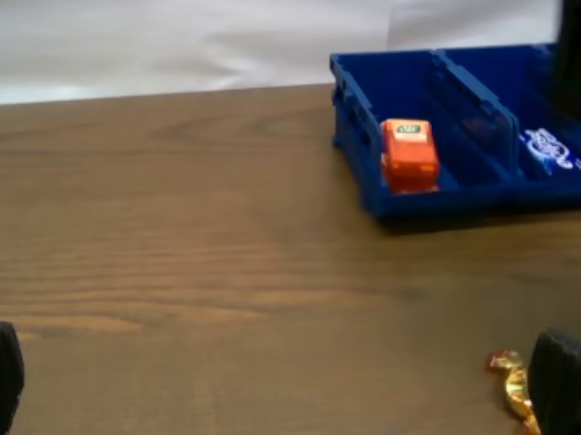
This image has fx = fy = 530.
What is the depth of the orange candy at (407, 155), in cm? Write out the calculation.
Physical span ≈ 4.1 cm
Opposite edges: (381, 156), (435, 154)
Apparent span = √((435 - 381)² + (156 - 154)²) = 54 px
Depth = focal length · physical span / apparent span = 530 · 4.1 / 54 = 40.2 cm
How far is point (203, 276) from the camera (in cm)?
36.0
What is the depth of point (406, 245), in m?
0.381
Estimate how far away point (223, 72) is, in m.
0.617
